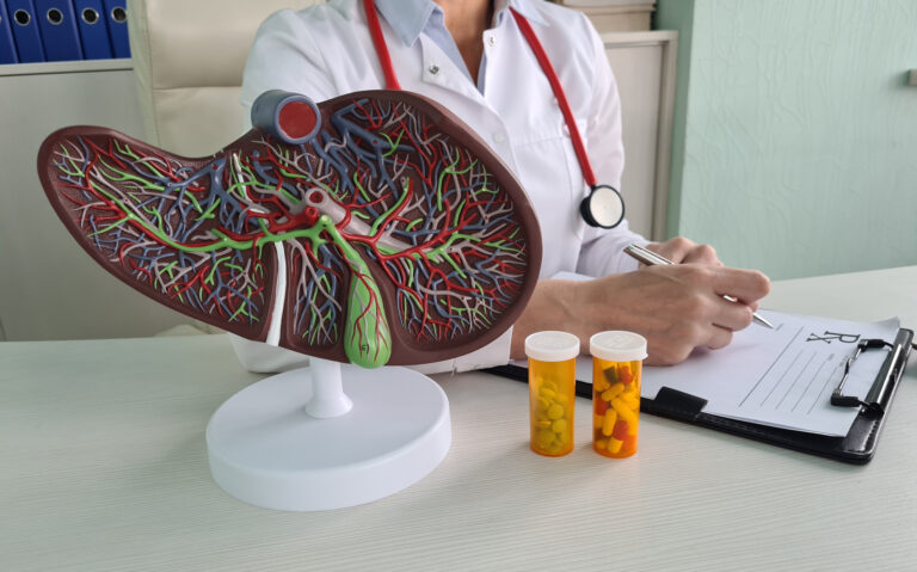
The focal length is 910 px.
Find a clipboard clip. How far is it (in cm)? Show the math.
Pixel: (874, 391)
Opposite edges: (859, 406), (875, 339)
Apparent size = √((875 − 859)² + (406 − 339)²) = 69 px
True size ≈ 4.0 cm
Depth = focal length × true size ÷ apparent size = 910 × 4.0 ÷ 69 = 52.8 cm
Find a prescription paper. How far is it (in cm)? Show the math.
Pixel: (777, 373)
Opposite edges: (577, 377), (882, 361)
Apparent size = √((882 − 577)² + (377 − 361)²) = 305 px
True size ≈ 19.5 cm
Depth = focal length × true size ÷ apparent size = 910 × 19.5 ÷ 305 = 58.2 cm
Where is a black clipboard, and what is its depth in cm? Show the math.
Pixel: (779, 436)
Opposite edges: (492, 371), (886, 414)
Apparent size = √((886 − 492)² + (414 − 371)²) = 396 px
True size ≈ 22.7 cm
Depth = focal length × true size ÷ apparent size = 910 × 22.7 ÷ 396 = 52.2 cm
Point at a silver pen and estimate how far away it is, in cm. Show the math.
Pixel: (664, 260)
Opposite edges: (626, 246), (773, 325)
Apparent size = √((773 − 626)² + (325 − 246)²) = 167 px
True size ≈ 12.4 cm
Depth = focal length × true size ÷ apparent size = 910 × 12.4 ÷ 167 = 67.6 cm
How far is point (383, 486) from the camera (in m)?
0.473
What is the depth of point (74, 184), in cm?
45.6
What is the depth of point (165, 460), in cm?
51.3
